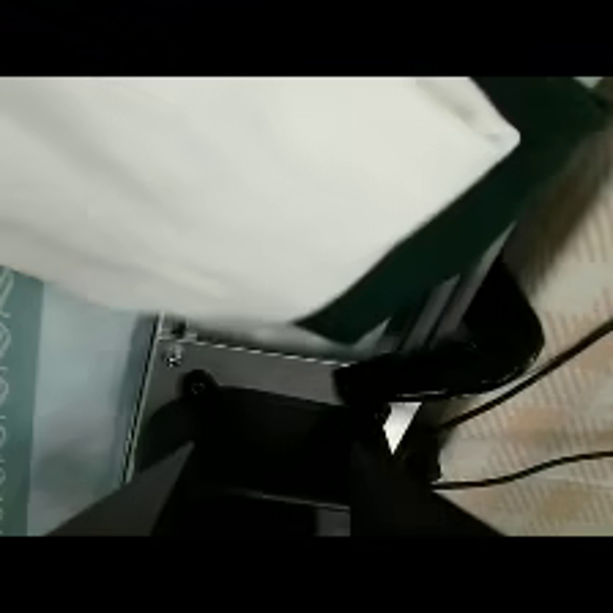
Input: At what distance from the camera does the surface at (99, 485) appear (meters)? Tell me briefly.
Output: The surface at (99, 485) has a depth from the camera of 0.434 m.
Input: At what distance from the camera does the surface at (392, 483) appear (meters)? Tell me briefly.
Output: The surface at (392, 483) has a depth from the camera of 0.162 m.
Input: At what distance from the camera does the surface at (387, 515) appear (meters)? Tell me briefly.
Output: The surface at (387, 515) has a depth from the camera of 0.154 m.
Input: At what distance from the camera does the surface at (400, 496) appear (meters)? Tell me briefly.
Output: The surface at (400, 496) has a depth from the camera of 0.152 m.
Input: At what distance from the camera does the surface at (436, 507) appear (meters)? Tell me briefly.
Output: The surface at (436, 507) has a depth from the camera of 0.146 m.
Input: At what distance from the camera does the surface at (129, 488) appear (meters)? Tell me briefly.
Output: The surface at (129, 488) has a depth from the camera of 0.157 m.
